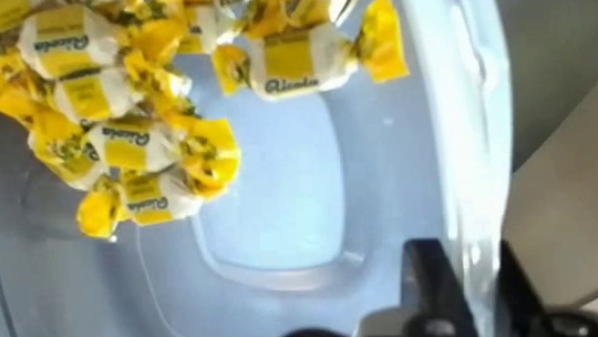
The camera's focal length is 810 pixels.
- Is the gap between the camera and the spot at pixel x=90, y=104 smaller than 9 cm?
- No.
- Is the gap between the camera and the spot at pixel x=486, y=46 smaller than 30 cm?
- Yes.
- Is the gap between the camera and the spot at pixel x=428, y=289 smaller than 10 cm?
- No.
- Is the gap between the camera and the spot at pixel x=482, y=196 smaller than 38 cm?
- Yes.
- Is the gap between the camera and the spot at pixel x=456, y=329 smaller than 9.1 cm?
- No.
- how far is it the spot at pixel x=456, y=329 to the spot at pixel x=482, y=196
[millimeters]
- About 39 mm.
